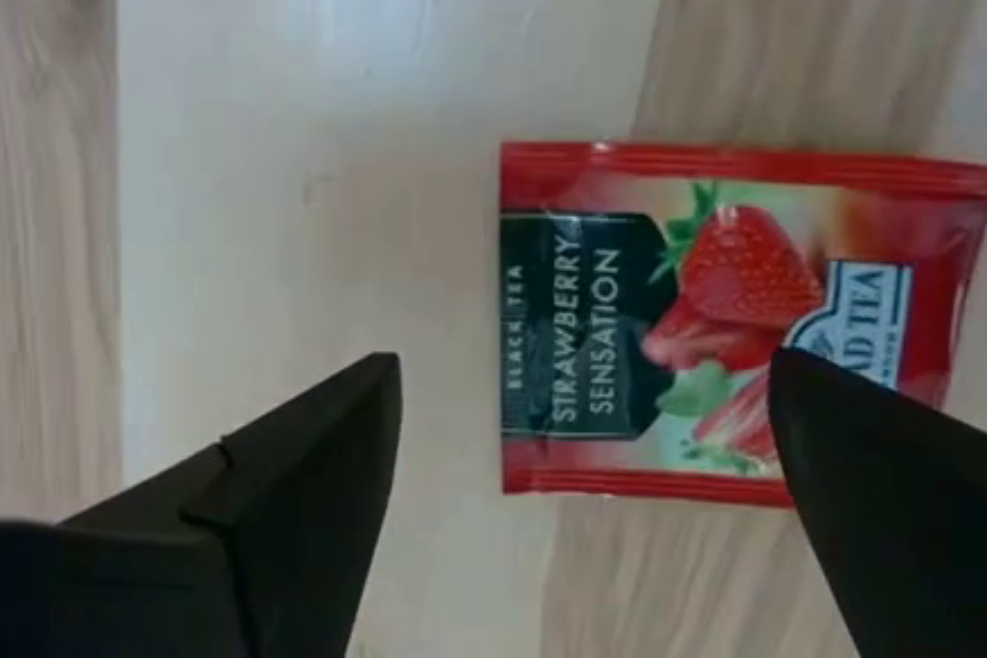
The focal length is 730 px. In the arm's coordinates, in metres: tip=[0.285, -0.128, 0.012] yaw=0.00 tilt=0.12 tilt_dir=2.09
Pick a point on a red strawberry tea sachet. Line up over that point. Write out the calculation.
Red strawberry tea sachet: at (744, 318)
Where the gripper would land: (586, 338)
Error right in the picture ≈ 0.027 m
Error up in the picture ≈ 0.005 m
Picture right, in the arm's axes = (cos(yaw), sin(yaw)) = (cos(0.00), sin(0.00)) = (1.000, 0.000)
Picture up, in the arm's axes = (-sin(yaw), cos(yaw)) = (0.000, 1.000)
Move = error right · picture right + error up · picture up = 0.027 · (1.000, 0.000) + 0.005 · (0.000, 1.000) = (0.027, 0.005) m
Goal = tip + move = (0.285, -0.128) + (0.027, 0.005) = (0.312, -0.123) m
Length of the move = √(0.027² + 0.005²) = 0.027 m
Lined up already (within 0.02 m)? 0.027 ≥ 0.02, so no
